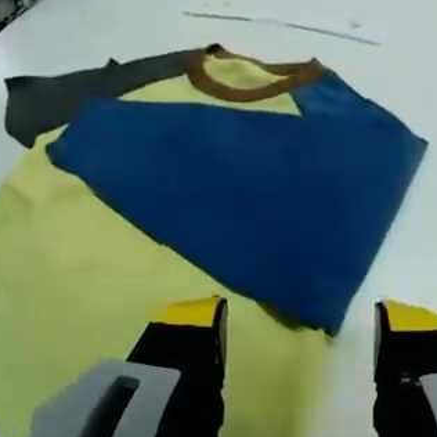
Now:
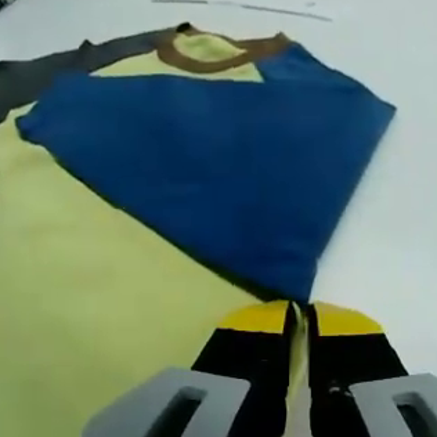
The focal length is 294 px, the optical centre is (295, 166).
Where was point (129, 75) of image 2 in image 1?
[160, 101]
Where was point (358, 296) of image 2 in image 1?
hidden
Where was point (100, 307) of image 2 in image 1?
hidden
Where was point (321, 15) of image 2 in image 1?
[355, 35]
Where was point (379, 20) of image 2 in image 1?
[413, 39]
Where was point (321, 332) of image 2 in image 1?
on the gripper
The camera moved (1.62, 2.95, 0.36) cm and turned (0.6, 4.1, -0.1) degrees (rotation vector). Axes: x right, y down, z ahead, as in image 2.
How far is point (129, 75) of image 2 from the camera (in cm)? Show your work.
Match in image 1: (160, 101)
Lens distortion: too large to triangulate
Estimated depth ≈ 22.9 cm
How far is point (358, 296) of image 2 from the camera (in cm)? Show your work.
Match in image 1: hidden, so can't triangulate
Estimated depth ≈ 12.6 cm
